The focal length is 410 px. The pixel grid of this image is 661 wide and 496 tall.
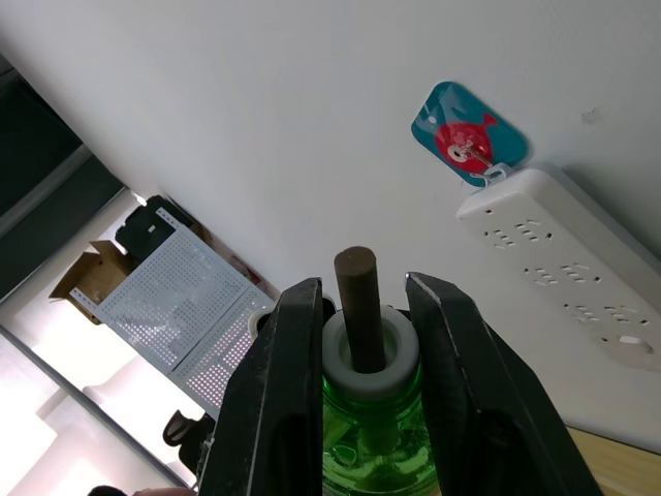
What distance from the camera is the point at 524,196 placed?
0.701 feet

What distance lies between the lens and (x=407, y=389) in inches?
3.10

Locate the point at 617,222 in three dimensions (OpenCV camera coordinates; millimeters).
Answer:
(157, -13, 218)

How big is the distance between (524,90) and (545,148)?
1.42 inches

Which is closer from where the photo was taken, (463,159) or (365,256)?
(365,256)

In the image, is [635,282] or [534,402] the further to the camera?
[635,282]

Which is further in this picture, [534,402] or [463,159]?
[463,159]

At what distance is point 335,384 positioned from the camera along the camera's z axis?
0.263ft

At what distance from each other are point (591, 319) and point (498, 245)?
0.078 metres

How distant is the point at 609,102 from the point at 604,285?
0.104 metres

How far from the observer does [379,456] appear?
88mm

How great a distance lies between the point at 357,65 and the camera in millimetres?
267

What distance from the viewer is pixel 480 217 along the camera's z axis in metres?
0.247

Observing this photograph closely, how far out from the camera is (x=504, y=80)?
202 millimetres

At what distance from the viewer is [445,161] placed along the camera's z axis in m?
0.273

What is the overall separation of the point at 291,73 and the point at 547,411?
0.325m

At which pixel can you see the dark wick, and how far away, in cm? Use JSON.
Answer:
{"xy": [355, 301], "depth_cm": 7.8}

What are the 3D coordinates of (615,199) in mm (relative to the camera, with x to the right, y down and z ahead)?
(154, -25, 215)
